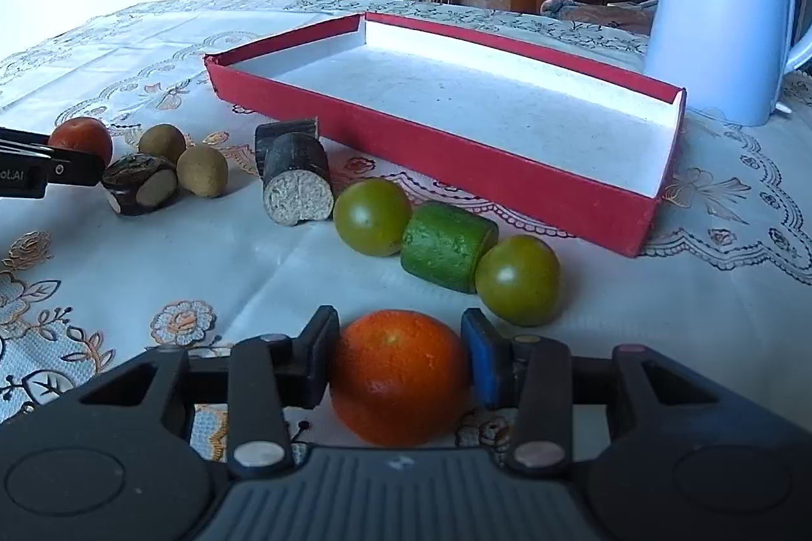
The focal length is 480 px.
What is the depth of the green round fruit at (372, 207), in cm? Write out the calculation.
Real span: about 3.3 cm
Edge pixels: (358, 251), (382, 179)
Span in pixels = sqrt((382 - 358)^2 + (251 - 179)^2) = 76 px
Depth = focal length * real span / span in pixels = 480 * 3.3 / 76 = 20.8 cm
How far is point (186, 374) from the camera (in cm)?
8.2
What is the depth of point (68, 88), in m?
0.40
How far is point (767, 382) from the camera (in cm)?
14.1
